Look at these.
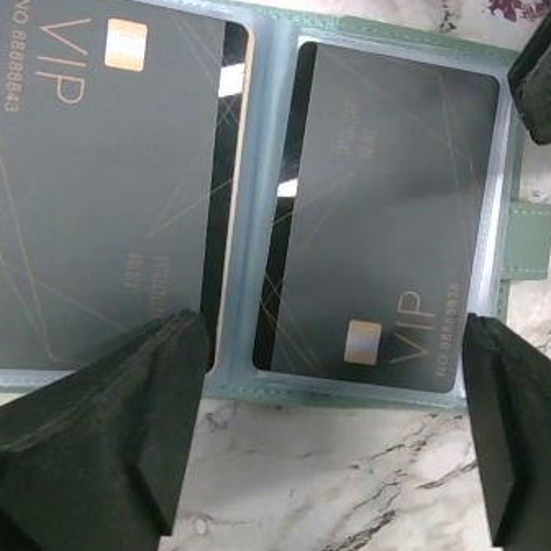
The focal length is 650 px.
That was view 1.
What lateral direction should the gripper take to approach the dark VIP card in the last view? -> Right.
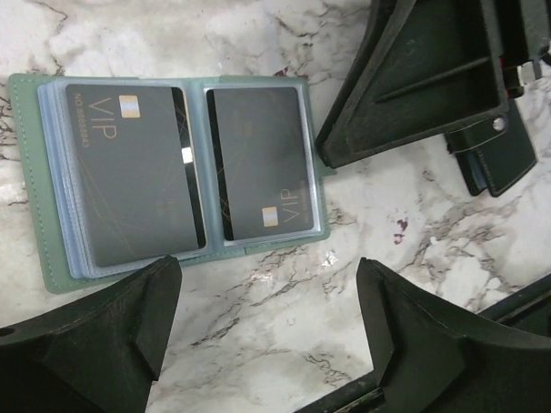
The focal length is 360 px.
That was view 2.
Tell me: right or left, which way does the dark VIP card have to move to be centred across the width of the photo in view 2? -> Right.
